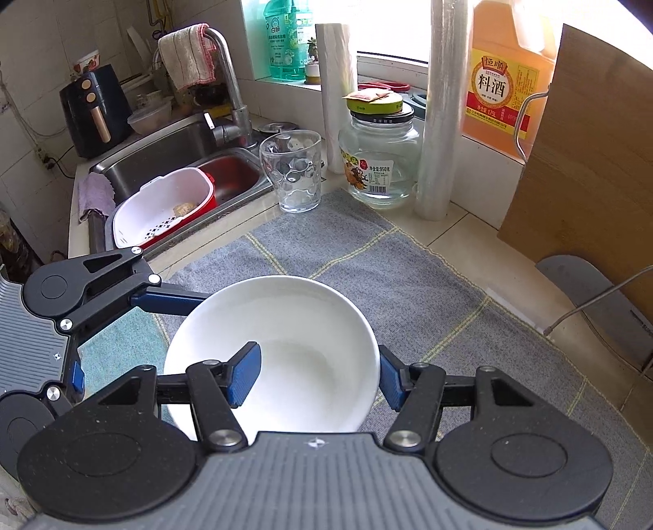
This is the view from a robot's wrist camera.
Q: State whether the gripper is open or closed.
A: Open
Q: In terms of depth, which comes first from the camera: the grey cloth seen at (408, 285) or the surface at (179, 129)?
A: The grey cloth seen at (408, 285).
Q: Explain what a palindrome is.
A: A palindrome is a word or phrase that reads the same forwards and backwards, such as "level".
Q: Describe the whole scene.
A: This is a kitchen counter seen from above a black and grey gripper with blue tips, which is positioned around a white bowl on a grey cloth. Behind it are a clear glass mug, a glass jar, a large bottle of orange liquid and a brown board. A metal sink with a white and red basket is at the left, near a black appliance with a handle.
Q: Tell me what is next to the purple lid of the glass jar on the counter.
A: The jar's lid is black, not purple; a clear plastic-wrapped roll is beside it.
